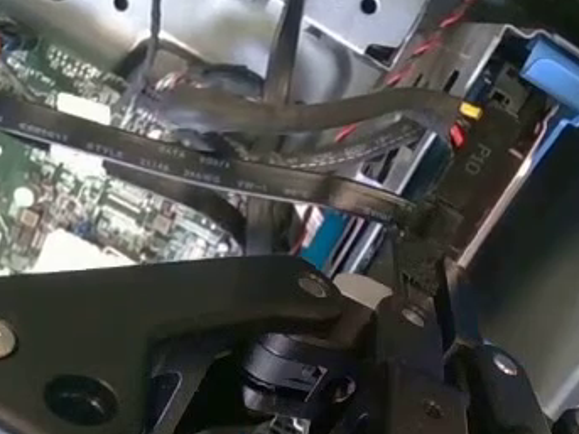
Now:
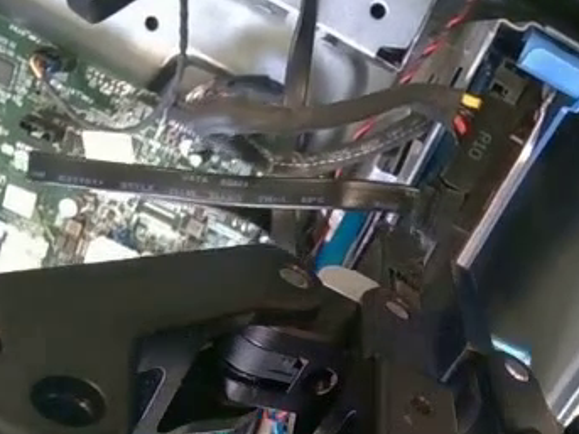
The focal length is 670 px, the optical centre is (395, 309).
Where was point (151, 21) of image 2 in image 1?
[120, 0]
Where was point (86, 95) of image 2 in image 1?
[47, 76]
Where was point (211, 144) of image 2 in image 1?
[181, 138]
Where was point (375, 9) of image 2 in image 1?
[366, 3]
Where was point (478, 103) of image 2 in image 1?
[478, 113]
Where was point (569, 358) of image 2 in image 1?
[557, 385]
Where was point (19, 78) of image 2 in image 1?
out of view
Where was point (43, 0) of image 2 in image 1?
out of view
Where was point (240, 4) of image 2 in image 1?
out of view
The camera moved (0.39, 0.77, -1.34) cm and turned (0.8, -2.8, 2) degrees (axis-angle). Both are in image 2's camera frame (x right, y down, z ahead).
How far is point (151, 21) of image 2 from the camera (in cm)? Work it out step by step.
Match in image 1: (120, 0)
Lens distortion: small
With the camera's turn undone = (120, 0) rotated by (-0.8, 2.8, -2) degrees = (149, 26)
Shift in y = 26 − 21 = 5 px, too small to triangulate
Depth ≈ 28.9 cm
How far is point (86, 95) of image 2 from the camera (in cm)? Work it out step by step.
Match in image 1: (47, 76)
Lens distortion: small
With the camera's turn undone = (47, 76) rotated by (-0.8, 2.8, -2) degrees = (82, 103)
Shift in y = 103 − 95 = 8 px, too small to triangulate
Depth ≈ 28.9 cm
